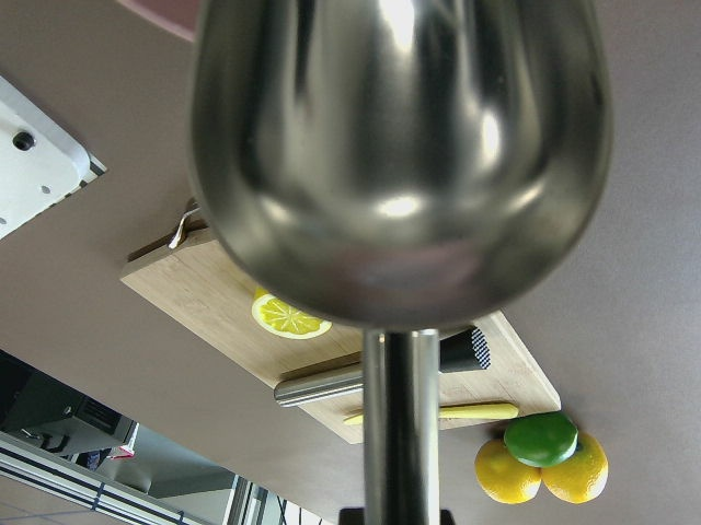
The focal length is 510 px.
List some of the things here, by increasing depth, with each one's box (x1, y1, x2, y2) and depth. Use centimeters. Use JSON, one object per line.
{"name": "silver metal cylinder", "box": [363, 329, 440, 525], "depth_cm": 10.6}
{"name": "white perforated metal plate", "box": [0, 77, 95, 238], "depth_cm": 31.6}
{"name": "halved lemon", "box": [252, 287, 332, 339], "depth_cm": 37.4}
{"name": "wooden cutting board", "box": [122, 229, 561, 443], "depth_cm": 38.5}
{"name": "silver metal cylinder", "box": [274, 363, 363, 407], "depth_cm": 43.2}
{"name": "green lime", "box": [504, 411, 578, 467], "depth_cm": 46.6}
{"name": "yellow knife", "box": [344, 402, 518, 425], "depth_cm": 46.6}
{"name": "orange fruit", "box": [542, 433, 609, 504], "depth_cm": 48.5}
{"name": "orange fruit", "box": [474, 440, 541, 504], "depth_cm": 51.6}

